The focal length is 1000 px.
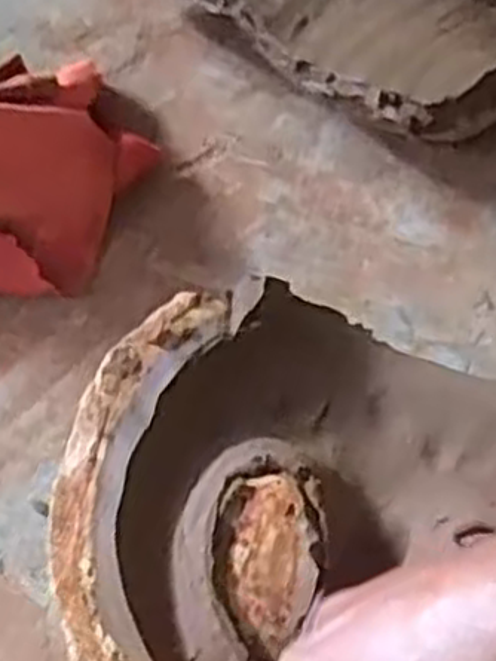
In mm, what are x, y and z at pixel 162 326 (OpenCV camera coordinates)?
(-39, -1, 460)

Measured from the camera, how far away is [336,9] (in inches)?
21.12

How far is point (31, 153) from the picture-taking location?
20.35 inches

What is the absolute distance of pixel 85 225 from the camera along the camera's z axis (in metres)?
0.54

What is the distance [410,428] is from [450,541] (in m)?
0.07

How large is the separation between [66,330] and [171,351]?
0.311ft

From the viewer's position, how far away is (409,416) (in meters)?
0.48

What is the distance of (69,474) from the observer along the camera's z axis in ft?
1.43

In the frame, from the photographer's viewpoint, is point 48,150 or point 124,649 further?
point 48,150

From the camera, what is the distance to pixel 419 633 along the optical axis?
0.32 meters

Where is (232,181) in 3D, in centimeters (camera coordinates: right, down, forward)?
(-1.0, -8.0, 57.4)

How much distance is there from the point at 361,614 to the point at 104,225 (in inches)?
11.05

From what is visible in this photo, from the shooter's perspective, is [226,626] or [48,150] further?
[48,150]

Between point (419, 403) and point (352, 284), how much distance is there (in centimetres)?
9.3

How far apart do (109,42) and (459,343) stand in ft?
0.86

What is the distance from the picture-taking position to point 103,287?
54.2 centimetres

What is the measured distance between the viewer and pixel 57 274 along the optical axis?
1.746 feet

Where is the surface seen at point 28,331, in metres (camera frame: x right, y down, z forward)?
(-0.115, 0.001, 0.527)

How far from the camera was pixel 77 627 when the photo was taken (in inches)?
16.11

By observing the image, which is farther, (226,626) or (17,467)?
(17,467)

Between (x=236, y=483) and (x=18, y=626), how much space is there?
0.13m
